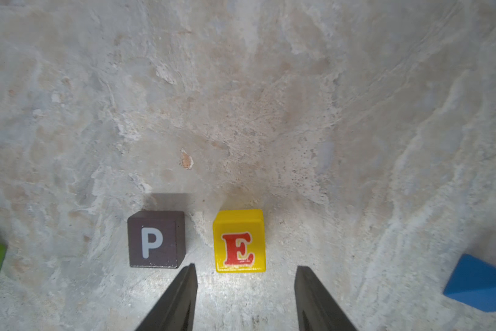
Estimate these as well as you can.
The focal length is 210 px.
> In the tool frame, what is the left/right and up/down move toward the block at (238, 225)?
Correction is 0.4 centimeters to the left and 0.4 centimeters up.
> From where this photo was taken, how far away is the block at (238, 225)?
The block at (238, 225) sits about 11.7 centimeters away.
